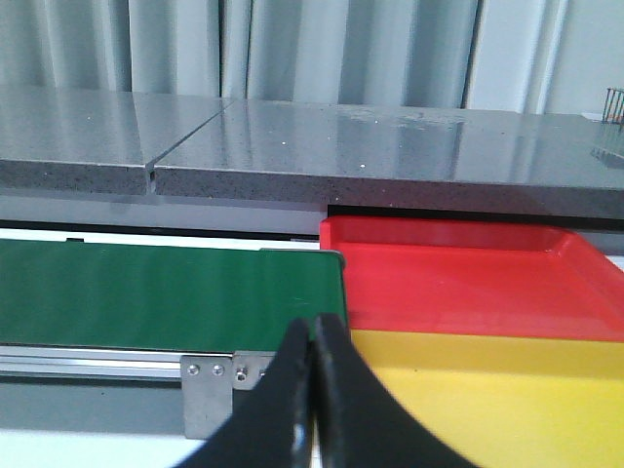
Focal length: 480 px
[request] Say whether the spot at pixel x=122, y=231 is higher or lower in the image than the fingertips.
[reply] higher
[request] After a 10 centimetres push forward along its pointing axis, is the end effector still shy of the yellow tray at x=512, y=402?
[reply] yes
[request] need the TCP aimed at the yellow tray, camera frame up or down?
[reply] down
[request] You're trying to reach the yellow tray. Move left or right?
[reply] right
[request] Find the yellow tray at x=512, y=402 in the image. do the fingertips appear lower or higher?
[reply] higher
